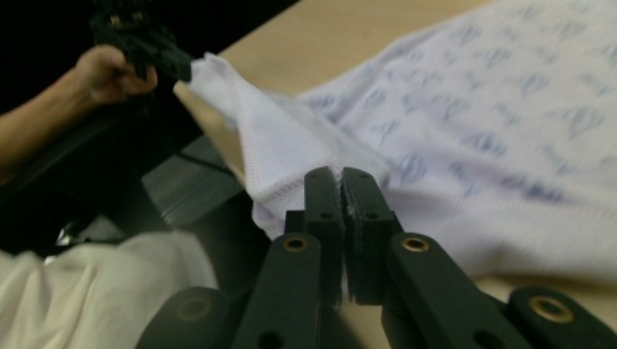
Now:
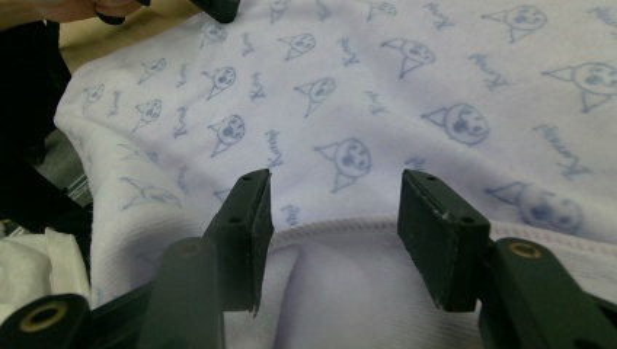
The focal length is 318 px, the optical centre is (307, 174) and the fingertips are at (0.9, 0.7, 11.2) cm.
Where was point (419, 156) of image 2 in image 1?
[459, 163]
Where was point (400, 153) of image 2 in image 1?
[446, 162]
